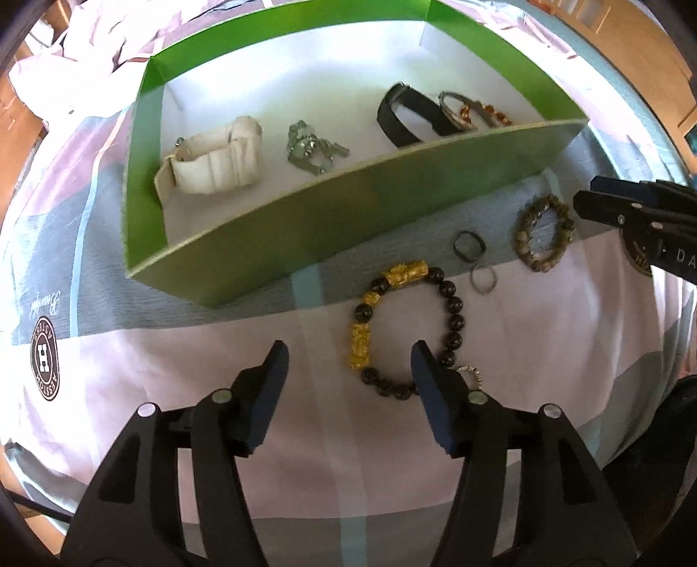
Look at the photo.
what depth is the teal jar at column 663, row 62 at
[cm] Not found.
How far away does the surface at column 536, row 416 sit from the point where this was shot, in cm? 6.4 cm.
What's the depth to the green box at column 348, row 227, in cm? 12.2 cm.
